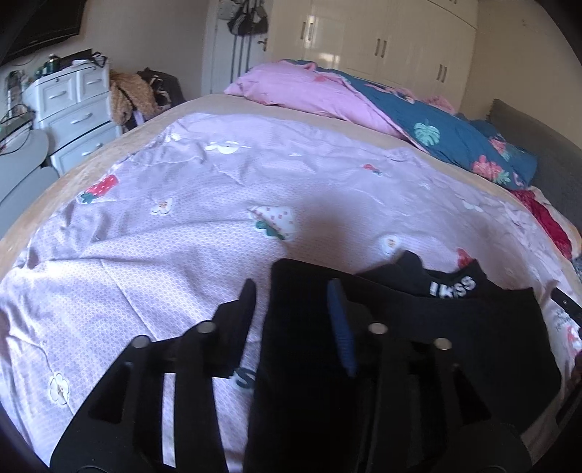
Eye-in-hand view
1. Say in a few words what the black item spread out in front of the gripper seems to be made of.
Soft black fabric
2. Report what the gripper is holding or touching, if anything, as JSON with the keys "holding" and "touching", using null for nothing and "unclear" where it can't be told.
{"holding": null, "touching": "unclear"}
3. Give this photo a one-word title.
Bedroom
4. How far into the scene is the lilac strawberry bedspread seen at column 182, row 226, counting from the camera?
Depth: 8.8 in.
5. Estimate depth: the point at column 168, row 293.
It's 6.7 in away.
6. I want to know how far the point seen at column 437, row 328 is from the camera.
7.1 in from the camera.
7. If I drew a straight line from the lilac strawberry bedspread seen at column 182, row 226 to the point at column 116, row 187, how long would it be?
6.7 in
